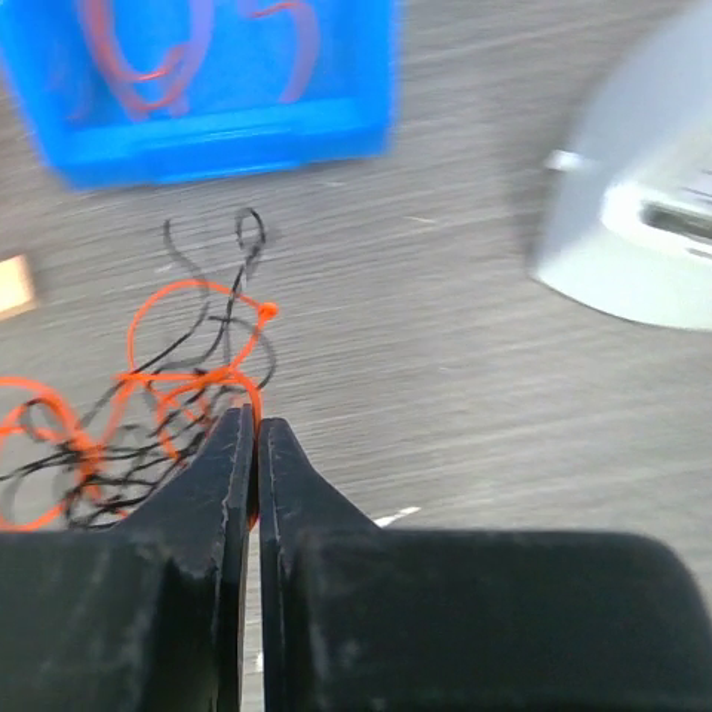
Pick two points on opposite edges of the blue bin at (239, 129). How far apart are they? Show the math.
True size ≈ 15.1 cm
Edges: (17, 94), (393, 94)
Size in the image = 393 − 17 = 376 px
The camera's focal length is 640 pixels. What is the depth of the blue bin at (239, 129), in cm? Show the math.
Depth = focal length × true size / size in the image = 640 × 15.1 / 376 = 25.7 cm
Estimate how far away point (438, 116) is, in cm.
32.3
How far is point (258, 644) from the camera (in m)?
0.29
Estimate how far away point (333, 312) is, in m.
0.32
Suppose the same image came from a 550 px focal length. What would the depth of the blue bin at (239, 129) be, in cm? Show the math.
Depth = focal length × true size / size in the image = 550 × 15.1 / 376 = 22.1 cm
